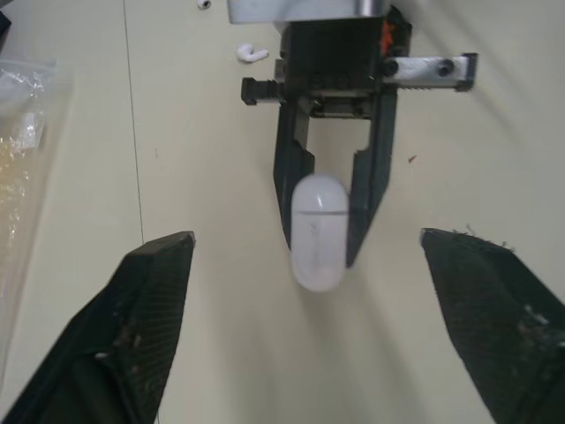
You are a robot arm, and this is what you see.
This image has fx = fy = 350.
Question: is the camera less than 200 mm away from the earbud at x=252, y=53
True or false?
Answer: false

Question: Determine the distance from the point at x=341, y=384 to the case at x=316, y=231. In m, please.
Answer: 0.119 m

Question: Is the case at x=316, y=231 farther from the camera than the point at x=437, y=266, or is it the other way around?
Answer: the case at x=316, y=231

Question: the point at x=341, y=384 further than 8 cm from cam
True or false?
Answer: true

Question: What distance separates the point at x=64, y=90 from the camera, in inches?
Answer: 16.5 in

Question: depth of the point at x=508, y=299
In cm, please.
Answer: 6.4 cm

